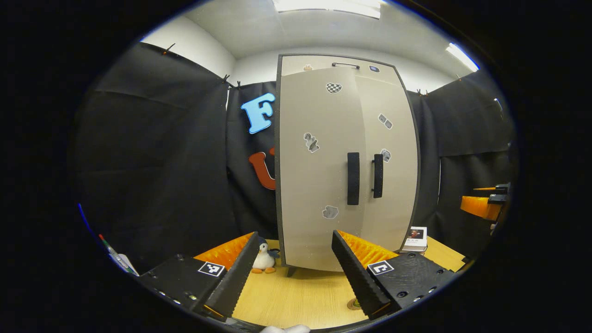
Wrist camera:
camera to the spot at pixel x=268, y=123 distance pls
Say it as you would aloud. one hundred seven centimetres
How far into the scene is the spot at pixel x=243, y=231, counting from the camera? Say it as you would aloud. one hundred sixteen centimetres
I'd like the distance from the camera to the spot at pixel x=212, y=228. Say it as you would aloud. eighty-three centimetres
